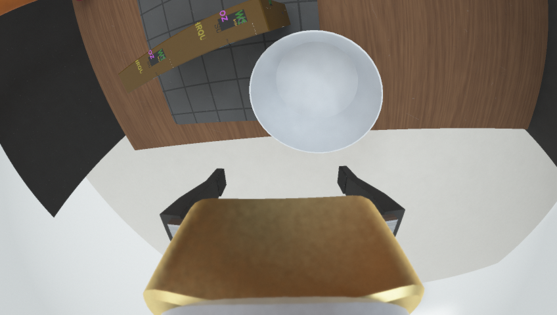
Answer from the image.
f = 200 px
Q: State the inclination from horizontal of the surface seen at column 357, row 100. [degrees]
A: 68 deg
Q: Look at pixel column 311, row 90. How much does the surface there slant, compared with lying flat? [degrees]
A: 0 deg
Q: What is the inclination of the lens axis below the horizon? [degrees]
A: 49 deg
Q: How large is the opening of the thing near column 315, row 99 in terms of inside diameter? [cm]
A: 12 cm
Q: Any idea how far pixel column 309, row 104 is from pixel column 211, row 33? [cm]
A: 15 cm
